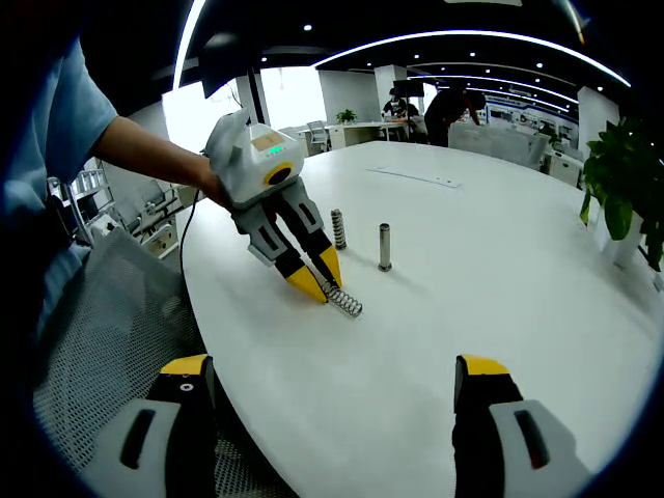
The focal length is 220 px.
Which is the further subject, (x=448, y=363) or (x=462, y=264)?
(x=462, y=264)

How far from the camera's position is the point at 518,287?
193mm

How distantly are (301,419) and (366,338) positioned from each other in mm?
93

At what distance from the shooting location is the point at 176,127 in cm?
276.8

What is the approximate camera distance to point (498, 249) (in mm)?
255

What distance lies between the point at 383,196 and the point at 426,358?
0.360m

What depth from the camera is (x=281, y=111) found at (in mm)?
3923

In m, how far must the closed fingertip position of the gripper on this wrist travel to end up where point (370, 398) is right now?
0.055

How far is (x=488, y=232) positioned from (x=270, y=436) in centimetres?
38.5

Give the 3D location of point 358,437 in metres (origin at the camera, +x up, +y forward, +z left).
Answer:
(-0.129, 0.117, -0.016)

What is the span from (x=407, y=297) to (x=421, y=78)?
713.6cm

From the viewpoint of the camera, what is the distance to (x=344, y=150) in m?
1.015

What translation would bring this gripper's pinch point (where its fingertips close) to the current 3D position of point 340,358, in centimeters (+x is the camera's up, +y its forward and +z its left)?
(-2.6, 5.0, 0.0)

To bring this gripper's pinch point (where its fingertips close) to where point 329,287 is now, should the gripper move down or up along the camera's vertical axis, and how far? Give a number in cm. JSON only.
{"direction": "up", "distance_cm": 2.8}

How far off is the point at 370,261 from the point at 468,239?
0.159 m

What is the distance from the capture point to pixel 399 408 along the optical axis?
5.12 inches

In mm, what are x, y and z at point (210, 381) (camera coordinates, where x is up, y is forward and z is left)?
(-62, 83, 63)

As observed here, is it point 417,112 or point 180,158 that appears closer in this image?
point 180,158

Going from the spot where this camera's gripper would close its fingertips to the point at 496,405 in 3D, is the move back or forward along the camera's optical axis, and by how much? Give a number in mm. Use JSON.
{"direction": "back", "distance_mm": 75}

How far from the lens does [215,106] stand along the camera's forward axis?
3.032 meters

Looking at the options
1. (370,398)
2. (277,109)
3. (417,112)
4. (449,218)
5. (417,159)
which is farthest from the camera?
(277,109)

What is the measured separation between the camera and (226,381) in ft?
0.532

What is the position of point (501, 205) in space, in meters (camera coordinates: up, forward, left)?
(0.109, 0.361, -0.354)

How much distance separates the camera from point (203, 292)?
0.273m

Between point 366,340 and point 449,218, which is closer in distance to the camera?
point 366,340

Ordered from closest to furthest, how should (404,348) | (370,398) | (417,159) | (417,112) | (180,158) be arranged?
(370,398), (404,348), (180,158), (417,159), (417,112)

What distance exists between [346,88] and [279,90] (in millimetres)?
1842
